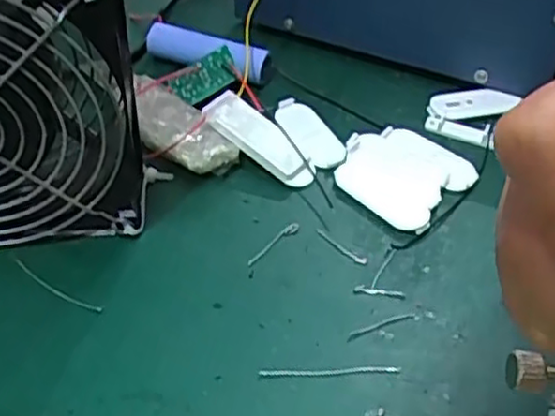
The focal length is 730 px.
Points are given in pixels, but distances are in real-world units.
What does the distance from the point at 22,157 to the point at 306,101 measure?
15.3cm

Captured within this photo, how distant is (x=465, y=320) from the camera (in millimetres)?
282

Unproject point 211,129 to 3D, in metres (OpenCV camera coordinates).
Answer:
(-0.030, -0.036, 0.337)

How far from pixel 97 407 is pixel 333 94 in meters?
0.20

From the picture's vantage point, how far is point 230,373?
264mm

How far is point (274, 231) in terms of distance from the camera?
31.1 centimetres

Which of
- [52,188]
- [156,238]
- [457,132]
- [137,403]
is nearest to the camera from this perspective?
[137,403]

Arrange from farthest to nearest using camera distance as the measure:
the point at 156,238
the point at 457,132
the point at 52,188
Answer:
the point at 457,132 > the point at 156,238 > the point at 52,188

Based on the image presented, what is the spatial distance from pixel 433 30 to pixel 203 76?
0.12 metres

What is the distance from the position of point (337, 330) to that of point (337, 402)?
31 mm

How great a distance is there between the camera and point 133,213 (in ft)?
0.99

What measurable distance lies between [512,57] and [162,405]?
237 millimetres

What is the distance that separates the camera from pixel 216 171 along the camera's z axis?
0.33 metres

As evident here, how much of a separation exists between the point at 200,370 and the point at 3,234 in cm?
10.0

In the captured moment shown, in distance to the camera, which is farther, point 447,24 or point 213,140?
point 447,24

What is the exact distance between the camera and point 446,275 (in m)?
0.30

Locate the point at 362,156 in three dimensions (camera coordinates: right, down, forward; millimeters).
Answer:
(40, -24, 339)

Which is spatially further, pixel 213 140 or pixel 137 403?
pixel 213 140

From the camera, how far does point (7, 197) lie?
0.28m

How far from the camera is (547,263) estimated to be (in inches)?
6.36

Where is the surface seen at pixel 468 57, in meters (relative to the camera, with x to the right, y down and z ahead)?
(0.098, -0.077, 0.372)

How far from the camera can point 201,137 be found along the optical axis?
33.5cm

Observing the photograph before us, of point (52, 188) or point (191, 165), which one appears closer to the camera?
point (52, 188)
